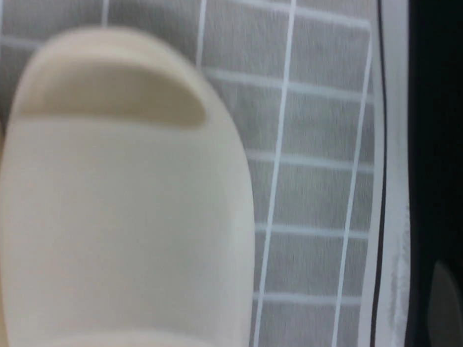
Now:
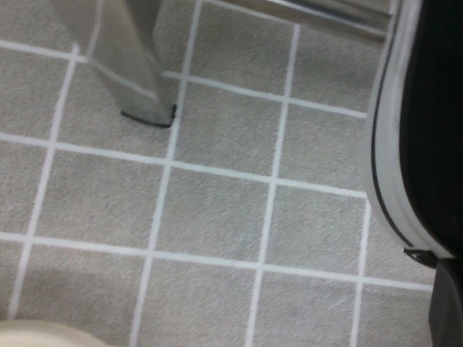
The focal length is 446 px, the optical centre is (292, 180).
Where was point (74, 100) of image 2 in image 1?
out of view
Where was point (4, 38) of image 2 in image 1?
out of view
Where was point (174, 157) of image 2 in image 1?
out of view
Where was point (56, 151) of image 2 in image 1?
out of view
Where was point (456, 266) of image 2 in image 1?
on the gripper
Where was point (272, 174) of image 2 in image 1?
out of view
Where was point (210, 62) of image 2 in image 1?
out of view
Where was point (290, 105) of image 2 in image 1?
out of view
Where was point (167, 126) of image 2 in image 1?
out of view
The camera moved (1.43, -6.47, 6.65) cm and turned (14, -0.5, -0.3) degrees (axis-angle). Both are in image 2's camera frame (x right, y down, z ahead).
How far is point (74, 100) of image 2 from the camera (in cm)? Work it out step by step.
Match in image 1: out of view, so can't triangulate
Estimated depth ≈ 19.3 cm
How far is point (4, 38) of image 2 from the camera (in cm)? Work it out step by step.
Match in image 1: out of view, so can't triangulate
Estimated depth ≈ 19.1 cm
